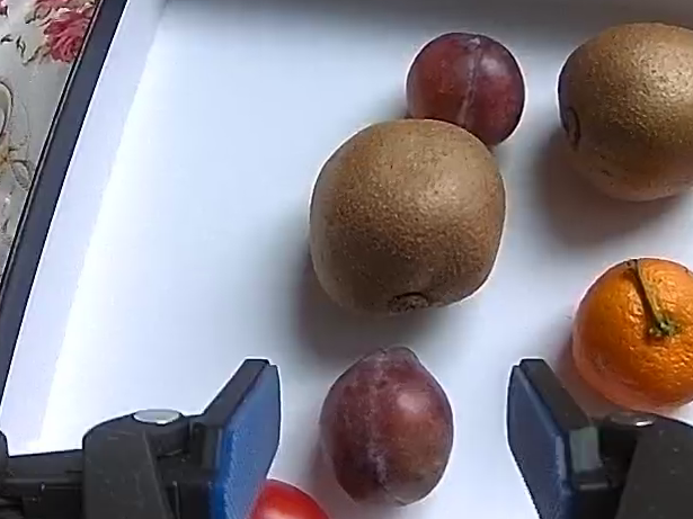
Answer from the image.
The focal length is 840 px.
Considering the location of the dark purple fruit at (467, 81), what displacement along the camera's left/right, up/down and forward/back would the kiwi at (410, 204) need to reach it? I need it in millimeters. A rough figure will do. Count right and up and forward as positive. (16, 33, 28)
Is the kiwi narrow enough to fit between gripper fingers opened all the way to 39 millimetres? Return a boolean. False
